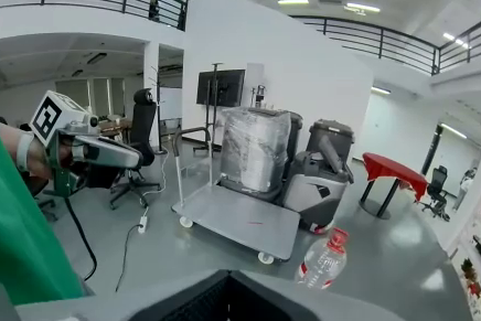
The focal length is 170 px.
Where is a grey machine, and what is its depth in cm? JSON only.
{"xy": [321, 174], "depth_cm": 132.4}
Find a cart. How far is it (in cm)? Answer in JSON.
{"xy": [239, 210], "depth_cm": 152.4}
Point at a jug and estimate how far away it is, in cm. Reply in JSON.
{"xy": [321, 260], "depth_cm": 85.8}
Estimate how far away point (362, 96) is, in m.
1.91
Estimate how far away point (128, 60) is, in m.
3.91
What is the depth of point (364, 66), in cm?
172.1
